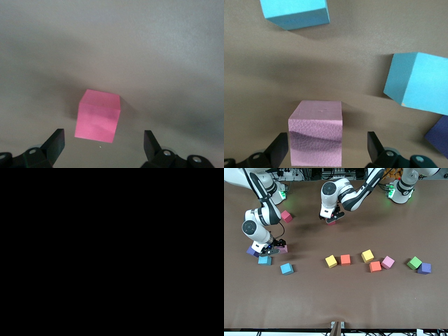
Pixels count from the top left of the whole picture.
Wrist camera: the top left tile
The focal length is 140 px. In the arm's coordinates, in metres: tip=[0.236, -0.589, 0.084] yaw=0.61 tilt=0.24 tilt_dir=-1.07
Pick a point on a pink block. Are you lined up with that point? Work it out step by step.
Pink block: at (98, 116)
Spot straight below the gripper: (106, 122)
Gap right in the picture ≈ -0.010 m
Gap up in the picture ≈ 0.010 m
Picture right, in the arm's axes = (cos(yaw), sin(yaw)) = (cos(0.61), sin(0.61)) = (0.820, 0.573)
Picture up, in the arm's axes = (-sin(yaw), cos(yaw)) = (-0.573, 0.820)
Move = gap right × picture right + gap up × picture up = -0.010 × (0.820, 0.573) + 0.010 × (-0.573, 0.820) = (-0.014, 0.002) m
Target = tip + move = (0.236, -0.589) + (-0.014, 0.002) = (0.222, -0.587) m
Distance to move = √((-0.014)² + 0.002²) = 0.014 m
Lined up (within 0.02 m)? 0.014 < 0.02, so yes
